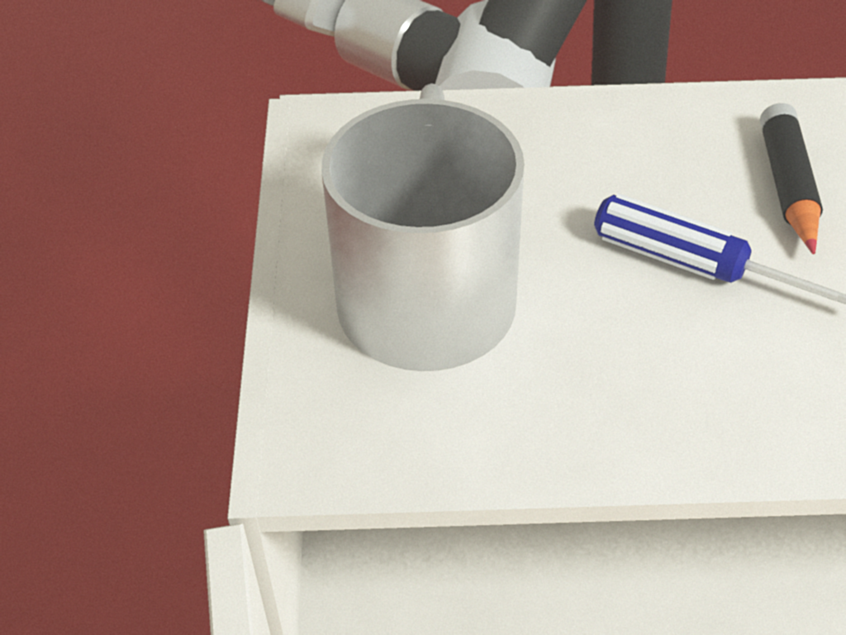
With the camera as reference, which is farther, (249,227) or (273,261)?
(249,227)

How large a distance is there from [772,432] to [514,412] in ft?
0.322

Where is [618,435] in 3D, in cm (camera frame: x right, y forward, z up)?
(7.4, 45.2, -4.5)

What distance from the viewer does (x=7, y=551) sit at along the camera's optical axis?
6.802 feet

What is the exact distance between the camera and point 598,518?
1.434 ft

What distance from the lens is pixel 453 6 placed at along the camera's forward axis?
10.315 ft

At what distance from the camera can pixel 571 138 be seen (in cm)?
56.8

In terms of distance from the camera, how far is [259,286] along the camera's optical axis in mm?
507

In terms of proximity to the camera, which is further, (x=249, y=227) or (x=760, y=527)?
(x=249, y=227)

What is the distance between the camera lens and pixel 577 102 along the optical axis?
1.921ft

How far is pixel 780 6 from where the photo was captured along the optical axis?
3115 mm

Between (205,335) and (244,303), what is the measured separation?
112 millimetres

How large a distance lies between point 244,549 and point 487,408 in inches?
4.24

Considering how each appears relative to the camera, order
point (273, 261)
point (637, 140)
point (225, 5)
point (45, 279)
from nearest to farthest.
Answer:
point (273, 261)
point (637, 140)
point (45, 279)
point (225, 5)

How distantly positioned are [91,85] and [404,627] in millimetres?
2629

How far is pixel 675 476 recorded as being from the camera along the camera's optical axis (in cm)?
43.9

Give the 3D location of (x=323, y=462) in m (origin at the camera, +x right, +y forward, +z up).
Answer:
(-0.037, 0.446, -0.054)
